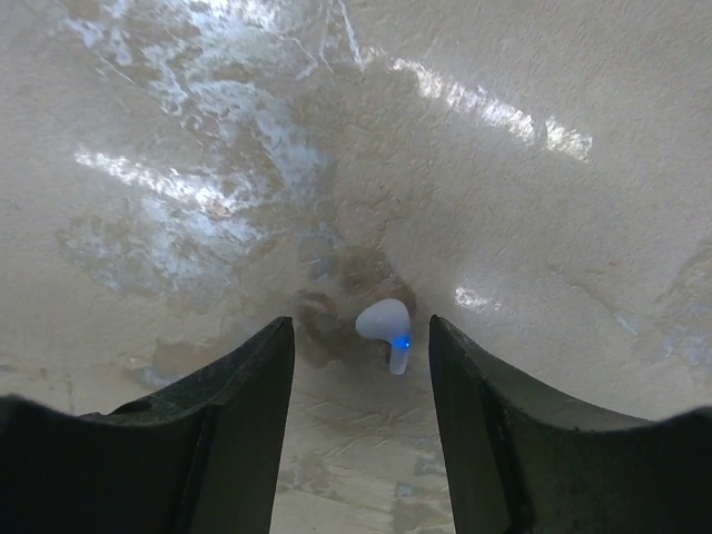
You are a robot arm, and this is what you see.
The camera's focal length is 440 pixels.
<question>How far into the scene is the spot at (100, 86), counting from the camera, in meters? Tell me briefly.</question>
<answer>The depth of the spot at (100, 86) is 0.133 m.</answer>
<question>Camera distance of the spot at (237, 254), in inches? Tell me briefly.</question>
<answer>Along the camera's viewing axis, the spot at (237, 254) is 5.9 in out.</answer>
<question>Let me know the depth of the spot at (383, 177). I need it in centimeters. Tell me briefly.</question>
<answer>From the lens, the spot at (383, 177) is about 14.1 cm away.</answer>
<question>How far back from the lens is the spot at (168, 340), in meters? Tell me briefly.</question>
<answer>The depth of the spot at (168, 340) is 0.163 m.</answer>
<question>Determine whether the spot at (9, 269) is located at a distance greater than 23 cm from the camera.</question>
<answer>no</answer>
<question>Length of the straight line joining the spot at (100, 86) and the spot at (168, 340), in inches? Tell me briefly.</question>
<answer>The distance from the spot at (100, 86) to the spot at (168, 340) is 3.5 in.</answer>
